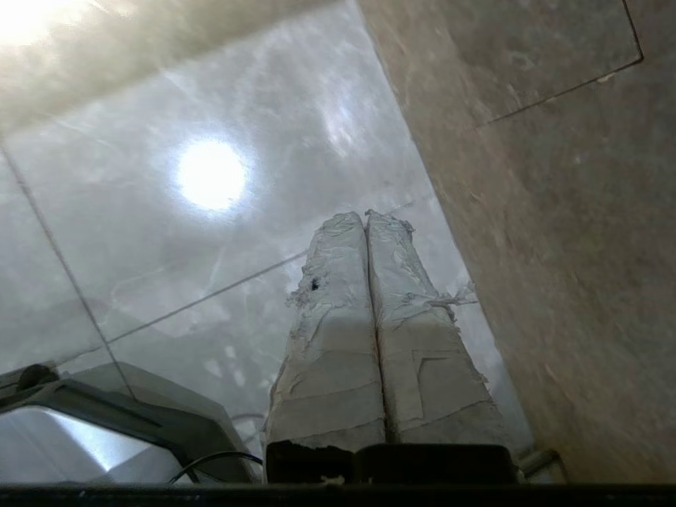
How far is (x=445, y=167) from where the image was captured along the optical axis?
65.8cm

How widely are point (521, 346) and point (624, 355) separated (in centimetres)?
23.5

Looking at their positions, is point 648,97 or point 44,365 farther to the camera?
point 44,365

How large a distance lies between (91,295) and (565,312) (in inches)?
25.09

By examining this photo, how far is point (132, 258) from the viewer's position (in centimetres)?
65.4

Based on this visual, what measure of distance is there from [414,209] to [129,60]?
47.7 cm

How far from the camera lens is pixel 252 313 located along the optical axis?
694 millimetres

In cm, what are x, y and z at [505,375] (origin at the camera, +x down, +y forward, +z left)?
(21.4, 80.2, -29.5)

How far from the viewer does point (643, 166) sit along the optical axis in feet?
1.11

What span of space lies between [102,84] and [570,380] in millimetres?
761

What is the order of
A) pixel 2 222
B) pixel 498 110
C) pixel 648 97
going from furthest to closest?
pixel 2 222
pixel 498 110
pixel 648 97

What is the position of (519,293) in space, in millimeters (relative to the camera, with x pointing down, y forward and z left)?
(54, 624, -247)

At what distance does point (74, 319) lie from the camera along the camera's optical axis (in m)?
0.65

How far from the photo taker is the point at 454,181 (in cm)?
65.0

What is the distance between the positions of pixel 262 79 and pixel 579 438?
0.70 metres

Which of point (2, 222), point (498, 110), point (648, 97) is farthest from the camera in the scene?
point (2, 222)

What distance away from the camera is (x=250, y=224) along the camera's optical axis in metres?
0.68

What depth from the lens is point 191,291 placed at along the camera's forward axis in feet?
2.21

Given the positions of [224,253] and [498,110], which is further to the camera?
[224,253]

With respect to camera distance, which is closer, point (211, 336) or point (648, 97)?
point (648, 97)

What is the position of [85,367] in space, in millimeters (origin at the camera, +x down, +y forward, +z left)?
(170, 657, 376)

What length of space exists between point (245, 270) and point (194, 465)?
28.1cm

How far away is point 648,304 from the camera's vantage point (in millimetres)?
400
